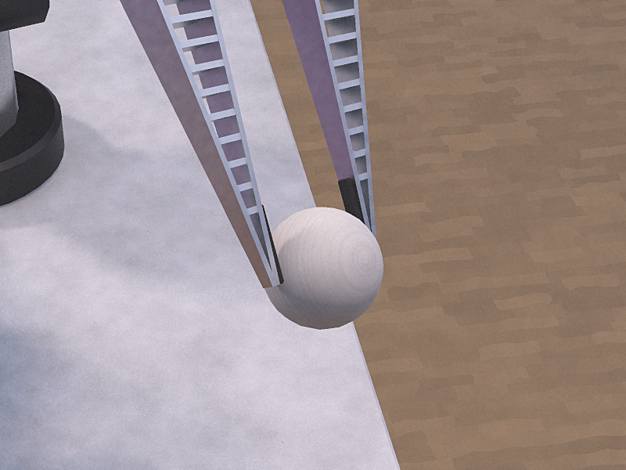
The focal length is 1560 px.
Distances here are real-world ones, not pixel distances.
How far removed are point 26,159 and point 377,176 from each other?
156.4 centimetres

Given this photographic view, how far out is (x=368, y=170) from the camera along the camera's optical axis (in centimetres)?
56.3

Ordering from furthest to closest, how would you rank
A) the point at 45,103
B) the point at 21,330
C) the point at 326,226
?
1. the point at 45,103
2. the point at 21,330
3. the point at 326,226

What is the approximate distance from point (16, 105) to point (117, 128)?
86 millimetres

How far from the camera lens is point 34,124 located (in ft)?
3.55

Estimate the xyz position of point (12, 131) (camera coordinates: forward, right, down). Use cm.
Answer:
(107.7, -20.7, -7.2)

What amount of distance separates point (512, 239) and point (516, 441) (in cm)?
44.5

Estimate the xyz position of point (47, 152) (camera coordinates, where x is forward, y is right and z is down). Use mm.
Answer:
(1075, -183, -57)

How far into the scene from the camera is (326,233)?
1.732 ft

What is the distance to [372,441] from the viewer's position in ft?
2.94

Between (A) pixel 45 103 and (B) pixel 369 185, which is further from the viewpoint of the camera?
(A) pixel 45 103

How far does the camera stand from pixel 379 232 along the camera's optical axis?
2473 millimetres

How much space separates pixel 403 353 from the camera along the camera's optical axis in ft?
7.38

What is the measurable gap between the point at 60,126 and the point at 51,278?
0.14m

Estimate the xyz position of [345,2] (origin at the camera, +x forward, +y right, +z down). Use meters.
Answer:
(0.568, 0.012, -0.085)

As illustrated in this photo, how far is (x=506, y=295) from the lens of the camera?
235.6cm

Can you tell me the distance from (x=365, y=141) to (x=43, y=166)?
21.73 inches

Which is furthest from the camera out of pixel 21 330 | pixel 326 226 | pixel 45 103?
pixel 45 103

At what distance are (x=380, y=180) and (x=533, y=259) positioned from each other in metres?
0.31

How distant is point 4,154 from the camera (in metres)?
1.05

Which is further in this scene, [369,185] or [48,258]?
[48,258]

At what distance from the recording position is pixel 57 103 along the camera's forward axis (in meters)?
1.11
